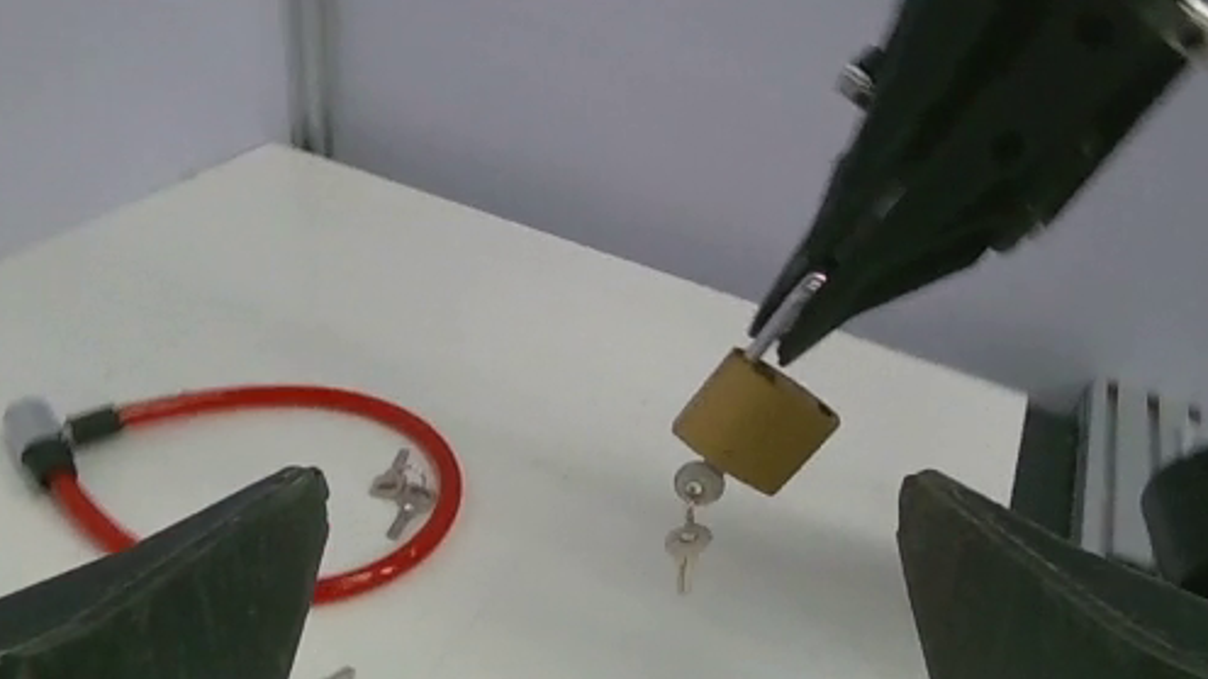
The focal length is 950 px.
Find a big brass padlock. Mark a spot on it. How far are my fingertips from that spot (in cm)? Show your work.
Where the fingertips would meet: at (608, 489), depth ~ 14.9 cm
Big brass padlock: at (753, 419), depth ~ 26.3 cm
Forward = object depth - fingertip depth = 26.3 - 14.9 = 11.4 cm
Right of the fingertips ~ 3.7 cm
Down from the fingertips ~ -0.5 cm
Straight-line distance = sqrt(forward**2 + right**2 + down**2) = sqrt(11.4**2 + 3.7**2 + (-0.5)**2) = 12.0 cm
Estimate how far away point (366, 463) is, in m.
0.548
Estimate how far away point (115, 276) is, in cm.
67.0
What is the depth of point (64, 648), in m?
0.081
